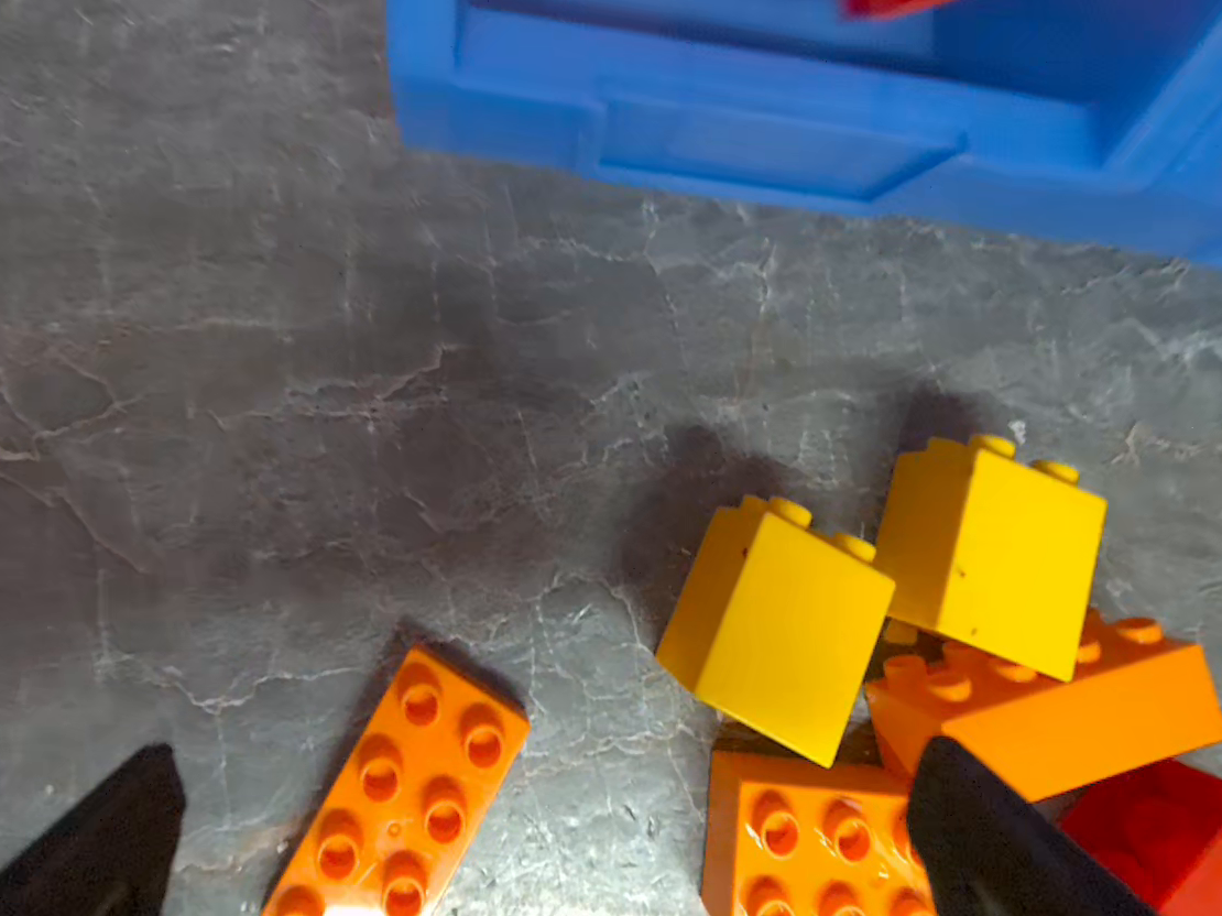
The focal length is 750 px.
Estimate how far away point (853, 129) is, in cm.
14.6
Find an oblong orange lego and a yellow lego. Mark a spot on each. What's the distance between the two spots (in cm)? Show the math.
Oblong orange lego: pixel (373, 863), depth: about 16.0 cm
Yellow lego: pixel (990, 533), depth: about 16.6 cm
Difference across the image: about 15.1 cm
Depth difference = 16.6 - 16.0 = 0.6 cm
Straight-line distance = sqrt(difference across the image^2 + depth difference^2) = sqrt(15.1^2 + 0.6^2) = 15.1 cm
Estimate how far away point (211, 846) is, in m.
0.17
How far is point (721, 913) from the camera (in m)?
0.16
